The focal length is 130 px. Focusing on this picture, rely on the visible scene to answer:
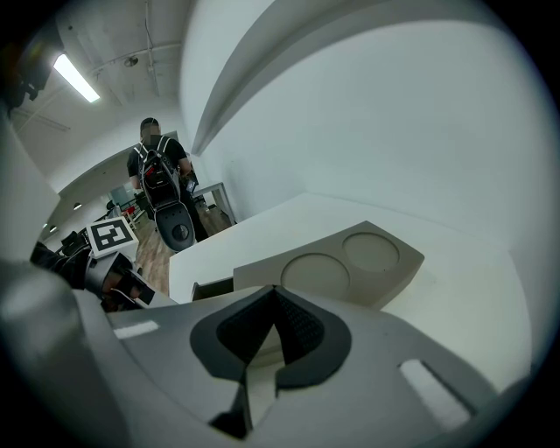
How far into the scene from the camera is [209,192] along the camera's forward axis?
3.296 m

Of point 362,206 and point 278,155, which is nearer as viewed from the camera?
point 362,206

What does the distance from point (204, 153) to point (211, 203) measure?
163.4 cm

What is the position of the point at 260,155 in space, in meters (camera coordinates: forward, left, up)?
(0.770, 0.111, 0.413)

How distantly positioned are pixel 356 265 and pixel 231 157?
1317mm

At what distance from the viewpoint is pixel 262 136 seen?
67.1 cm

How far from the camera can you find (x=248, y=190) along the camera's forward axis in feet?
3.752

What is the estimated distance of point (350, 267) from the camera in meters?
0.149

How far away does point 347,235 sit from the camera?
197 millimetres

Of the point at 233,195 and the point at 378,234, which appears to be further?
the point at 233,195

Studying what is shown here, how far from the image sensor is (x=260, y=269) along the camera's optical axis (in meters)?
0.173

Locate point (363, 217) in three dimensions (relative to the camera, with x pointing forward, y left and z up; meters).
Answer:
(0.342, -0.246, 0.012)

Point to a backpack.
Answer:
(157, 175)

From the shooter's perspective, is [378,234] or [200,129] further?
[200,129]

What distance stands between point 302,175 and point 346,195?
0.228 meters

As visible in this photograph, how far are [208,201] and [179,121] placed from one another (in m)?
2.213

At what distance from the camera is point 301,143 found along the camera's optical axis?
50.0cm

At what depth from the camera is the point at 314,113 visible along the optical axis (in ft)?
1.269
